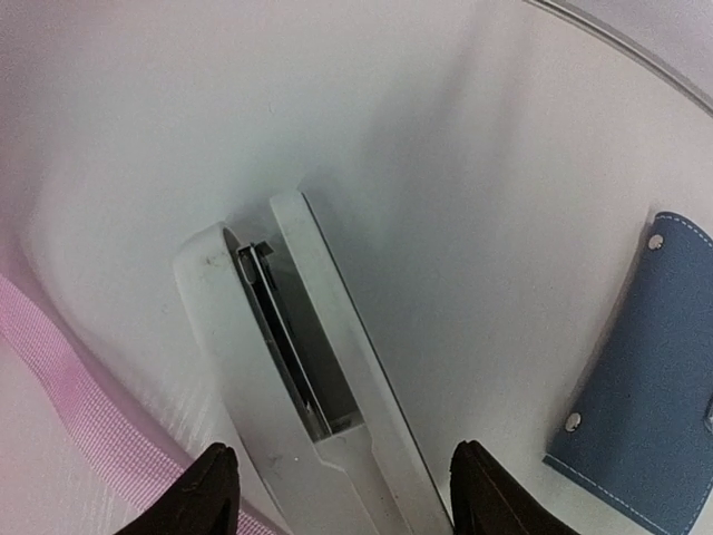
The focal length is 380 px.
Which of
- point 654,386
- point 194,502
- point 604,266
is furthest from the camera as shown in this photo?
point 604,266

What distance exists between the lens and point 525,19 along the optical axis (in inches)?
5.74

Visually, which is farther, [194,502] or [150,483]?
[150,483]

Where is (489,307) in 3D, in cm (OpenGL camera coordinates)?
(4.6, -1.3, -11.9)

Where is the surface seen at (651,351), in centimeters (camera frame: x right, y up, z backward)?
(10.0, -2.8, -9.8)

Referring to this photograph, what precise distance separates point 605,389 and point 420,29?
0.156 metres

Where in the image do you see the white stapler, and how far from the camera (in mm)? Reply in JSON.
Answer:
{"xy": [305, 379], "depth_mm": 100}

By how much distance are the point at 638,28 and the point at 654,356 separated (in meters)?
0.192

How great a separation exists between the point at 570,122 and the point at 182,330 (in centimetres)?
16.9

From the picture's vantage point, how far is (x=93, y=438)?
107 millimetres

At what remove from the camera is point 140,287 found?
0.119m

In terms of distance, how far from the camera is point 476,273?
0.396 ft

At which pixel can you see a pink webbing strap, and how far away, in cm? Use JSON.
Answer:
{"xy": [78, 379], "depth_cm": 11.1}

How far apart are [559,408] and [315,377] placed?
83 mm

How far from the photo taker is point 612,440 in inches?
3.67

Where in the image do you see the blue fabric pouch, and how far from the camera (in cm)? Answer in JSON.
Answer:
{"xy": [652, 368], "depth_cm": 9.6}

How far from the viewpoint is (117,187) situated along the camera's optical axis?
0.413ft

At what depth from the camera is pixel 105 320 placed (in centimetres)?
11.6

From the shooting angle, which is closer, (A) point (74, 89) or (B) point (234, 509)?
(B) point (234, 509)

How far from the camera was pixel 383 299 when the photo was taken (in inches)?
4.66
